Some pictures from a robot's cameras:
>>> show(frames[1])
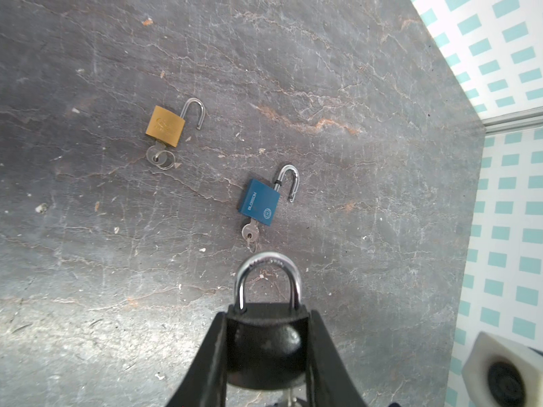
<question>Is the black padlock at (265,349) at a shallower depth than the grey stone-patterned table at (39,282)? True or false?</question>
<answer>true</answer>
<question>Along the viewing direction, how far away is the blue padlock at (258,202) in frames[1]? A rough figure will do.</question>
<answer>227 mm</answer>
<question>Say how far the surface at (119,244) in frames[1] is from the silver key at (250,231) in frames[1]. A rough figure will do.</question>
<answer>112 mm</answer>
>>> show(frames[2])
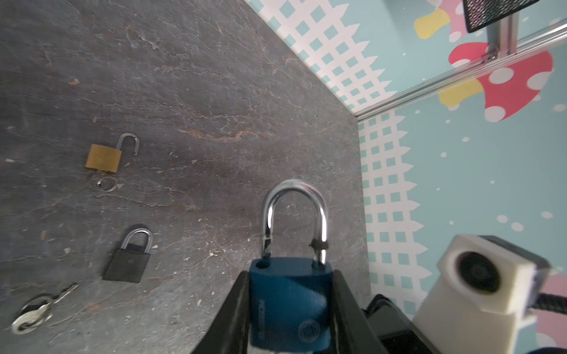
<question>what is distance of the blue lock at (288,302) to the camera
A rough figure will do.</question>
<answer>84 mm</answer>
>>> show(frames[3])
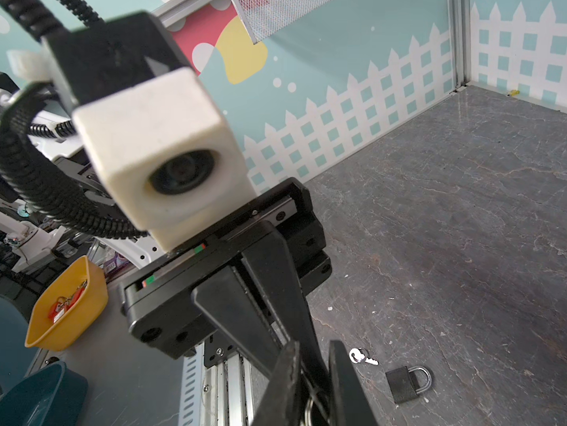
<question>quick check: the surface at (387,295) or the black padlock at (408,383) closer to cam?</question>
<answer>the black padlock at (408,383)</answer>
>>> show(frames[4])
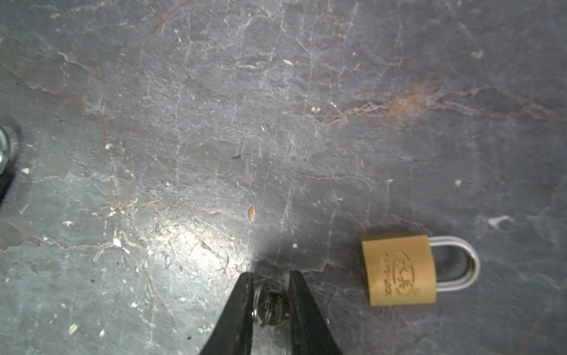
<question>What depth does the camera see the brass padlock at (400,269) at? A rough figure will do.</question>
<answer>85 mm</answer>
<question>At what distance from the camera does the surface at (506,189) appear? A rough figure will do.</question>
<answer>90 mm</answer>
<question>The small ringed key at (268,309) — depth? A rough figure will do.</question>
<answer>101 mm</answer>
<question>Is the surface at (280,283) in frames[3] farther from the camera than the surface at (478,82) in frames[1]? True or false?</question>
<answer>false</answer>
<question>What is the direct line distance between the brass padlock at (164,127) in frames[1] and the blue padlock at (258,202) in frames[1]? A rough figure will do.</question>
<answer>105 mm</answer>
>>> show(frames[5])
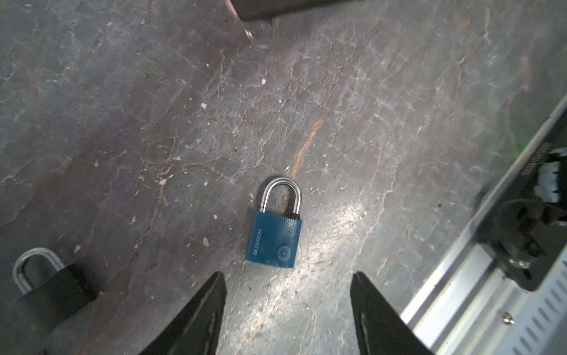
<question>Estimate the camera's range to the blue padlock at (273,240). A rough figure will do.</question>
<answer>147 mm</answer>
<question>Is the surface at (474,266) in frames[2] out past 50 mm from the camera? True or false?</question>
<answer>true</answer>
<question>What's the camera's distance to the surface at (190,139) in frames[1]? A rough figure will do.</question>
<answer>203 mm</answer>
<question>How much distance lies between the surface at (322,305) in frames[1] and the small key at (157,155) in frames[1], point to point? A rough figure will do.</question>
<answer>253 mm</answer>
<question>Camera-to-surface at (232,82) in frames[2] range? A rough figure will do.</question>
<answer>369 mm</answer>
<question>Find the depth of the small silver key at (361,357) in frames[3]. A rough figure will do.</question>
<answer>355 mm</answer>
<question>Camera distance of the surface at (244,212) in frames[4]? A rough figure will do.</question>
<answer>102 mm</answer>
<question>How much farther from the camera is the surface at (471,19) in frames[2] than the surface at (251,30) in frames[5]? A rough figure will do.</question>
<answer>176 mm</answer>
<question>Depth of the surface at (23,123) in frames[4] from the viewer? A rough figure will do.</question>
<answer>115 mm</answer>
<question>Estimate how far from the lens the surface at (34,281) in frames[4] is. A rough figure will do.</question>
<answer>118 mm</answer>
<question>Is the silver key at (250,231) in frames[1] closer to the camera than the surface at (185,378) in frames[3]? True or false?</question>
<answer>true</answer>
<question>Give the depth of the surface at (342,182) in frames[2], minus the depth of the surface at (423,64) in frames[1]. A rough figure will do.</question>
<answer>176 mm</answer>
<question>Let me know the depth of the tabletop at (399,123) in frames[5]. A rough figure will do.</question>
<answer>183 mm</answer>
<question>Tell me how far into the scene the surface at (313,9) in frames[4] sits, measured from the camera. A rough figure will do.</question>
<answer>94 mm</answer>
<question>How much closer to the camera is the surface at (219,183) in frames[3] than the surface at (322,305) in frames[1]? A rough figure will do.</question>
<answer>212 mm</answer>
